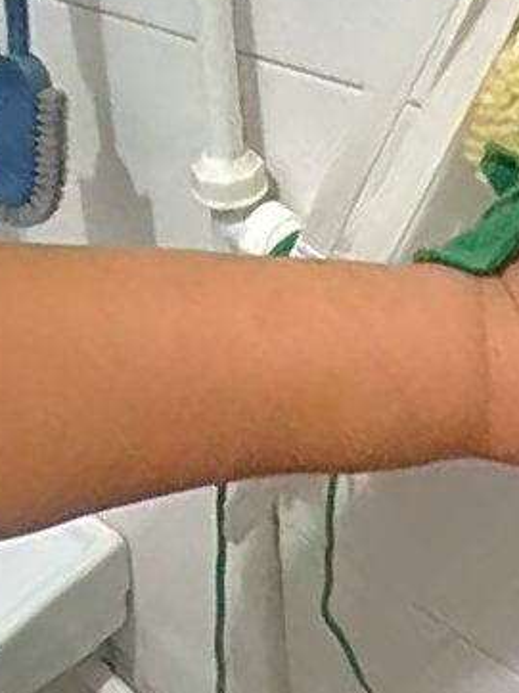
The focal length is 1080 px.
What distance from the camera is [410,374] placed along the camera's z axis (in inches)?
12.32

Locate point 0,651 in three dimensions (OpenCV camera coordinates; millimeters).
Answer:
(-181, 210, 776)

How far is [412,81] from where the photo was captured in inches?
14.06

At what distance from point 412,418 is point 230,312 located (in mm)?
60

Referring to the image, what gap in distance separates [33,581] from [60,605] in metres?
0.03

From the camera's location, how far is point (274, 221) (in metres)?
0.49

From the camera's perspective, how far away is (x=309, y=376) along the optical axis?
1.010 ft

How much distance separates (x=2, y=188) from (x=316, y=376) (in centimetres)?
27.0

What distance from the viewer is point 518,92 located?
34.4 centimetres

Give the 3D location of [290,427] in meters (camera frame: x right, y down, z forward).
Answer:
(0.008, 0.022, 0.311)

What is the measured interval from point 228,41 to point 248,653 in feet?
1.56

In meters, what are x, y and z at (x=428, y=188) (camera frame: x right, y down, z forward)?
(0.058, -0.055, 0.377)

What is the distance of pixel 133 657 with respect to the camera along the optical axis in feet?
3.17

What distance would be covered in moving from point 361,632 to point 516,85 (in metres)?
0.43

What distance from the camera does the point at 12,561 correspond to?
0.80 m

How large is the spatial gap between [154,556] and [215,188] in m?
0.50

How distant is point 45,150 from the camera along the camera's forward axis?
0.48 meters

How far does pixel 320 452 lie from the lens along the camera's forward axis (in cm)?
31.8
